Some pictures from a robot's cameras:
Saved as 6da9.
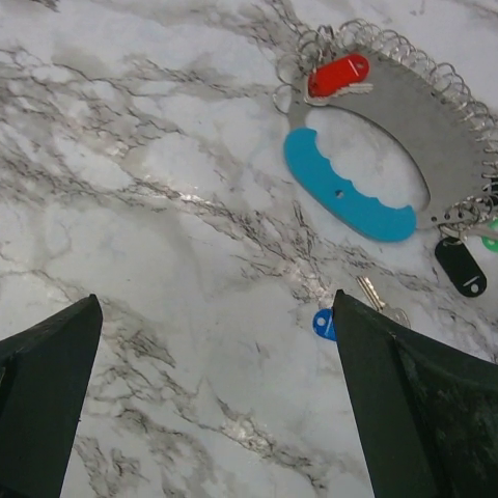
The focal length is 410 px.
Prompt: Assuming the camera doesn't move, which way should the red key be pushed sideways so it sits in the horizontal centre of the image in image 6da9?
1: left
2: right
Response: 1

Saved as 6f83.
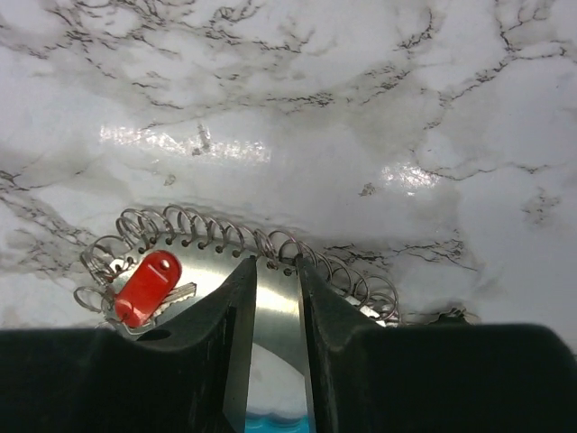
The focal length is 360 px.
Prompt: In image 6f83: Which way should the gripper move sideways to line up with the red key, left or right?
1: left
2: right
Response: 1

